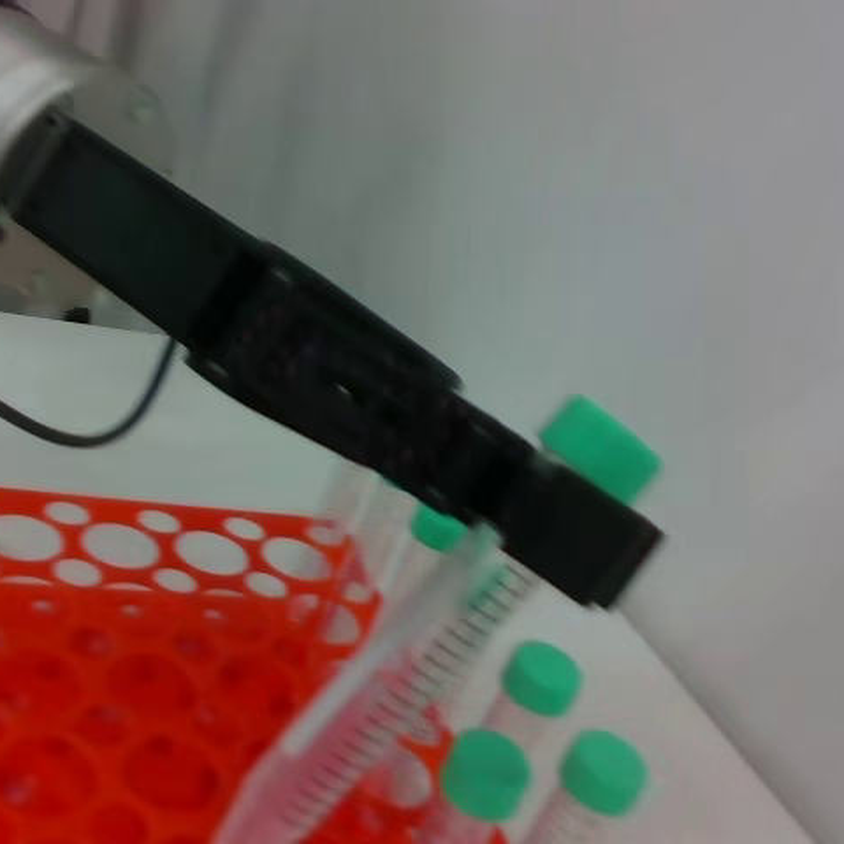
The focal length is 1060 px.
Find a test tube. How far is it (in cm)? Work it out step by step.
Pixel: (484, 781)
Edges: (441, 781), (517, 809)
Size in the image = sqrt((517 - 441)**2 + (809 - 781)**2) = 81 px
True size ~ 1.9 cm
Distance from the camera = focal length * true size / size in the image = 1060 * 1.9 / 81 = 24.9 cm
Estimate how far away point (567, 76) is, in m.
0.656
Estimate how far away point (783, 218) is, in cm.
51.6
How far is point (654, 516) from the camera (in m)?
0.574
